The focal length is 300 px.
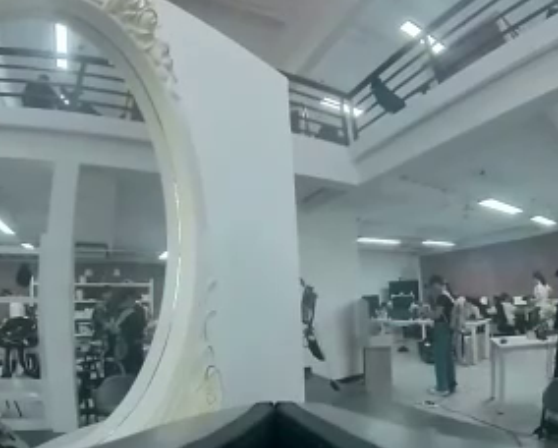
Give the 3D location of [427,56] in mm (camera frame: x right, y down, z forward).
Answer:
(1625, -1879, 2940)

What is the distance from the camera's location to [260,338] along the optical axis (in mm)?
821

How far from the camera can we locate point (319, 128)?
3.757m

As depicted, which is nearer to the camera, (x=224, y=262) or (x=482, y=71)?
(x=224, y=262)

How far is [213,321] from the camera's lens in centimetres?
56.0

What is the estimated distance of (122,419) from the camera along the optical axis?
1.076 ft

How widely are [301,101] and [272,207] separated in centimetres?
312.3

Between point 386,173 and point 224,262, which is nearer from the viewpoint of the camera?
point 224,262

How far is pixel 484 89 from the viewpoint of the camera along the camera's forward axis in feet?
7.353

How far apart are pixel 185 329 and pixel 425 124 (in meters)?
3.168

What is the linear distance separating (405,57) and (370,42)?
135.5 cm

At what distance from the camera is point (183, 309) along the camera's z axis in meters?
0.483

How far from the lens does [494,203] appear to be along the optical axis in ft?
13.474

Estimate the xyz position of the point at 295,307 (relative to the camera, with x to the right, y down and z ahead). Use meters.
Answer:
(0.058, 0.281, 0.971)

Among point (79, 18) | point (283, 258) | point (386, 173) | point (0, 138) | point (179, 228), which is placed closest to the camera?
point (79, 18)

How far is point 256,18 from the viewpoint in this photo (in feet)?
15.551

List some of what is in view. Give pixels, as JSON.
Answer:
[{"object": "oval mirror", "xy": [6, 217]}]

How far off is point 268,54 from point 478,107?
4146 millimetres
